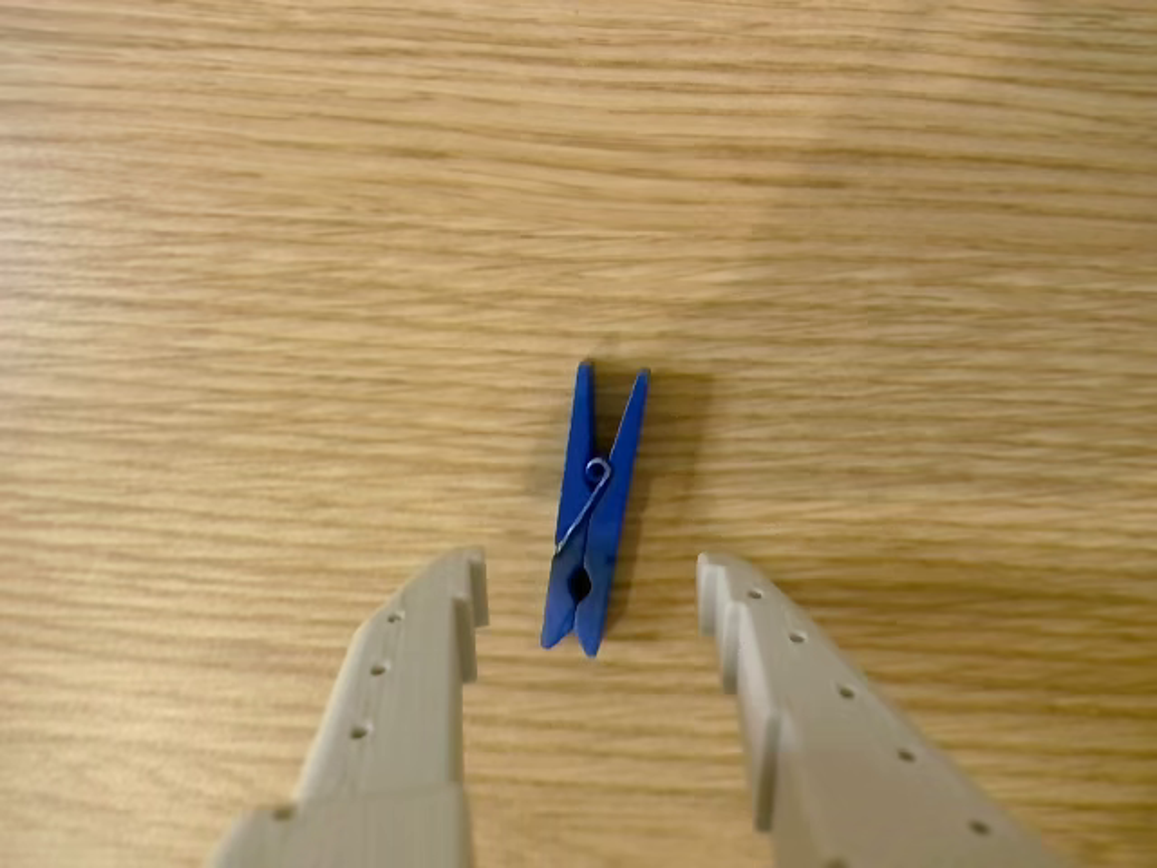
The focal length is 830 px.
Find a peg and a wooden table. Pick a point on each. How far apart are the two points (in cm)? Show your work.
Peg: at (597, 512), depth ≈ 12.5 cm
Wooden table: at (272, 272), depth ≈ 12.6 cm
Offset across the image ≈ 6.5 cm
Depth offset = 12.6 - 12.5 = 0.1 cm
Straight-line distance = sqrt(offset across the image^2 + depth offset^2) = sqrt(6.5^2 + 0.1^2) = 6.5 cm
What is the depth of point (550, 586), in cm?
12.8
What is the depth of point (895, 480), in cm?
12.3
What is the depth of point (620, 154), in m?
0.120
